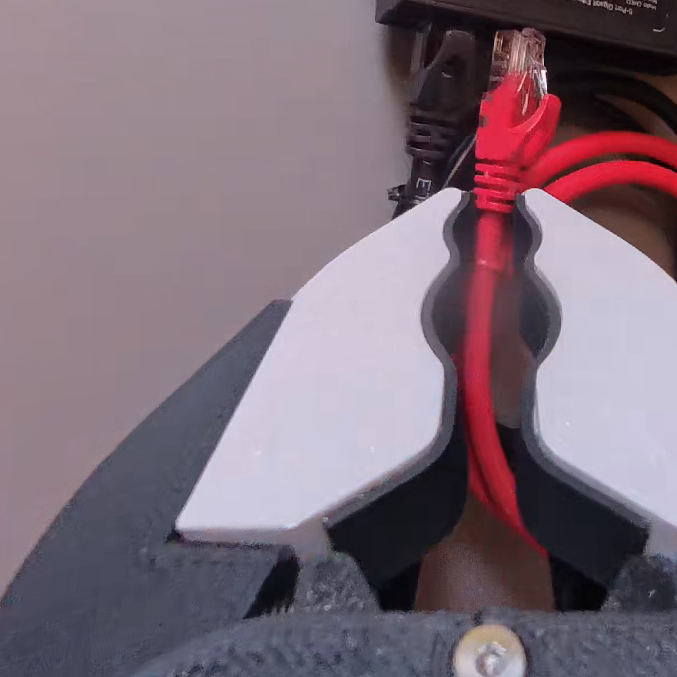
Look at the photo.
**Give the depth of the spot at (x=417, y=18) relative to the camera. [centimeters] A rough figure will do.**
Roughly 12 cm from the viewpoint.

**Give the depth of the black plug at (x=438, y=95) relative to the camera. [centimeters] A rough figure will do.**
Roughly 12 cm from the viewpoint.

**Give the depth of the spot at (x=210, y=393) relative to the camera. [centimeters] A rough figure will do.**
Roughly 9 cm from the viewpoint.

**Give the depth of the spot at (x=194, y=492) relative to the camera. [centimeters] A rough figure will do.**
Roughly 8 cm from the viewpoint.

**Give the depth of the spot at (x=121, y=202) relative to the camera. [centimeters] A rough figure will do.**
Roughly 13 cm from the viewpoint.

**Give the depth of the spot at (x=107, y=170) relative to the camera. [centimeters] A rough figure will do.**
Roughly 13 cm from the viewpoint.

